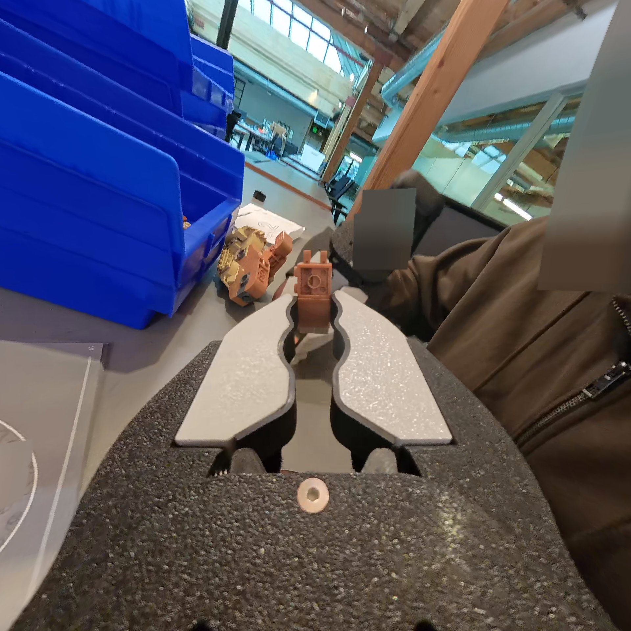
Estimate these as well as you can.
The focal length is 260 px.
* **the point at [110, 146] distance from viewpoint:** 12.9 centimetres.
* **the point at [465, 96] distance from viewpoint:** 390.3 centimetres.
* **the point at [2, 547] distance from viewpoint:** 8.7 centimetres.
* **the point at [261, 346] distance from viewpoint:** 9.2 centimetres.
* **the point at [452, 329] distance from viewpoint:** 37.1 centimetres.
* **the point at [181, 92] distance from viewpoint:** 32.2 centimetres.
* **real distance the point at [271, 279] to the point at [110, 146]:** 19.8 centimetres.
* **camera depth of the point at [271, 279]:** 31.7 centimetres.
